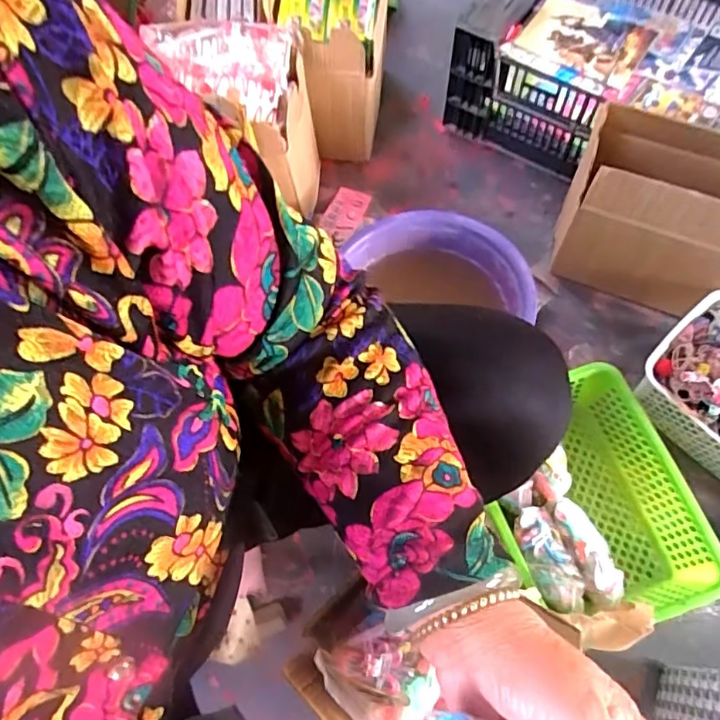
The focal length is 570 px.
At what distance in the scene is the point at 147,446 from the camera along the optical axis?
230mm

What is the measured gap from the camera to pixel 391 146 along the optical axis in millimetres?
1122

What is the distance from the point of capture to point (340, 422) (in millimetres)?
303

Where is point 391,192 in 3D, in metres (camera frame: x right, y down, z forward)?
(0.054, -0.288, 1.079)

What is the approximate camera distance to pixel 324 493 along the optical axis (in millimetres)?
308

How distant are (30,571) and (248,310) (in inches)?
5.64

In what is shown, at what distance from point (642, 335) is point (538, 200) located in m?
0.28

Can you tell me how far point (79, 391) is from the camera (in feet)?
0.69

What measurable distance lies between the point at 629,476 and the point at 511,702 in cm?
62.5

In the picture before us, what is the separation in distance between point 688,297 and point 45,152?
86.7 cm

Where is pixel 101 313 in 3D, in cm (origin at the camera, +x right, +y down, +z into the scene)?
(-9.1, -1.5, 20.3)

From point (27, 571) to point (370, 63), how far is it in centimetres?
89.7

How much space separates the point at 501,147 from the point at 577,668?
0.97 metres

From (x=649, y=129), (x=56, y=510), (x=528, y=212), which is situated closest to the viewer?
(x=56, y=510)

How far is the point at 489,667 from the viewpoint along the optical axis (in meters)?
0.24

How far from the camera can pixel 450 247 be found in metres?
0.90

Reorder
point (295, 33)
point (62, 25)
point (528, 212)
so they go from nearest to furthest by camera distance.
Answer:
point (62, 25) → point (295, 33) → point (528, 212)

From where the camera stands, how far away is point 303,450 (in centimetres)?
31.4

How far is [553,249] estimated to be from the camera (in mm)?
980

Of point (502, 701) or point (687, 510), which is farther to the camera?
point (687, 510)

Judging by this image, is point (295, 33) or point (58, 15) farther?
point (295, 33)

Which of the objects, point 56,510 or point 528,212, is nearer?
point 56,510

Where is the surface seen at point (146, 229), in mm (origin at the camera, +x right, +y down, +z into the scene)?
(-73, -43, 202)
